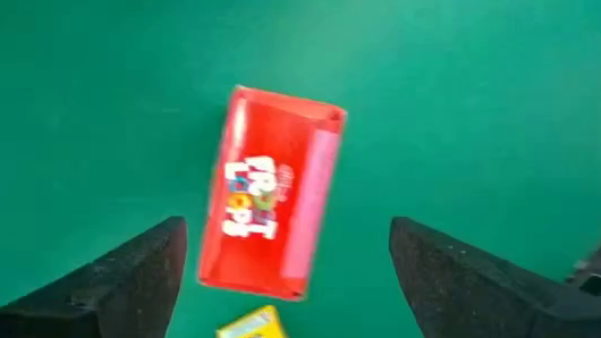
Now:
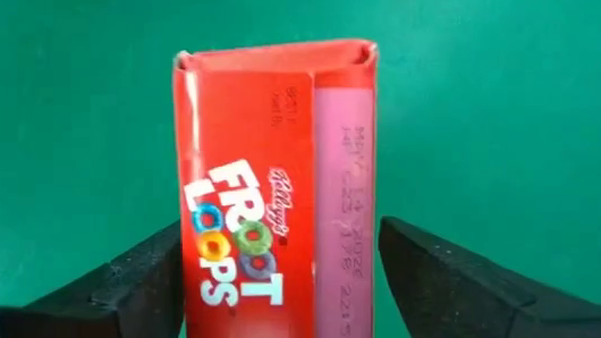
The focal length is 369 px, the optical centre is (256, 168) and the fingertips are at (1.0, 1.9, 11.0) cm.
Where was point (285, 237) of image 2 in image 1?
[283, 202]
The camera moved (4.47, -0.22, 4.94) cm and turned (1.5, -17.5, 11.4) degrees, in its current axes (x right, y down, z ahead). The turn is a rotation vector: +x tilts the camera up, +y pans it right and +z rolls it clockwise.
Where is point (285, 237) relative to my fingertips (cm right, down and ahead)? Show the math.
In image 1: (283, 202)
Lens distortion: small
Without the rotation = (283, 202) rotated by (-1.5, 17.5, -11.4) degrees = (410, 196)
Disparity in x = 410 - 285 = 125 px
Pixels from centre = 410 - 256 = 154 px
Depth = (focal length × move right - pixels from centre × move ahead) / disparity = (369 × 4.47 - 154 × 4.94) / 125 = (1649.43 - 760.76) / 125 = 888.67 / 125 = 7.1 cm
Right of the camera = (x - centre x) × depth / focal length = (285 - 256) × 7.1 / 369 = 0.6 cm
Down from the camera = (y - centre y) × depth / focal length = (237 - 168) × 7.1 / 369 = 1.3 cm
From the fingertips = (right, down, depth) - fingertips = (0.6, 1.3, 7.1) - (1.0, 1.9, 11.0) = (-0.4, -0.6, -3.9) cm
Would the fingertips close on that exact spot? no
